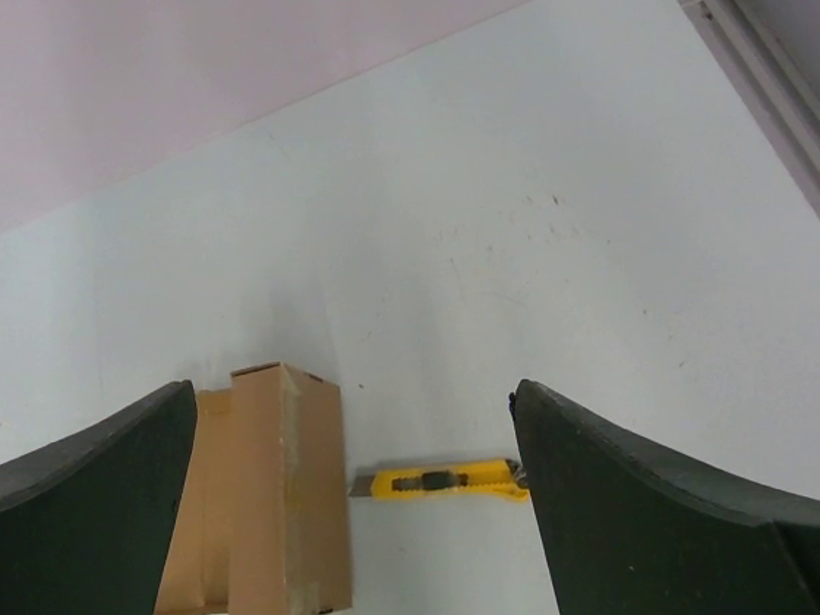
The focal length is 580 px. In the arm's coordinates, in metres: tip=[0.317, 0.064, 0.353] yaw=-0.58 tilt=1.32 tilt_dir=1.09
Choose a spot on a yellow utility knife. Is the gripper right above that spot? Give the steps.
Yellow utility knife: at (500, 478)
Going straight down, the gripper lands at: (512, 514)
Gap right in the picture ≈ -0.005 m
Gap up in the picture ≈ 0.026 m
Picture right, in the arm's axes = (cos(yaw), sin(yaw)) = (cos(-0.58), sin(-0.58)) = (0.836, -0.548)
Picture up, in the arm's axes = (-sin(yaw), cos(yaw)) = (0.548, 0.836)
Move = gap right * picture right + gap up * picture up = -0.005 * (0.836, -0.548) + 0.026 * (0.548, 0.836) = (0.010, 0.024) m
New position = tip + move = (0.317, 0.064) + (0.010, 0.024) = (0.327, 0.088) m
Length of the move = sqrt(0.010^2 + 0.024^2) = 0.026 m
Lined up (within 0.02 m)? 0.026 >= 0.02, so no
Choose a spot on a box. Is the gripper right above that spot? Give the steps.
Box: at (261, 548)
Going straight down, the gripper lands at: (512, 514)
Gap right in the picture ≈ -0.161 m
Gap up in the picture ≈ -0.026 m
Picture right, in the arm's axes = (cos(yaw), sin(yaw)) = (cos(-0.58), sin(-0.58)) = (0.836, -0.548)
Picture up, in the arm's axes = (-sin(yaw), cos(yaw)) = (0.548, 0.836)
Move = gap right * picture right + gap up * picture up = -0.161 * (0.836, -0.548) + (-0.026) * (0.548, 0.836) = (-0.149, 0.066) m
New position = tip + move = (0.317, 0.064) + (-0.149, 0.066) = (0.168, 0.130) m
Length of the move = sqrt((-0.149)^2 + 0.066^2) = 0.163 m
Lined up (within 0.02 m)? 0.163 >= 0.02, so no
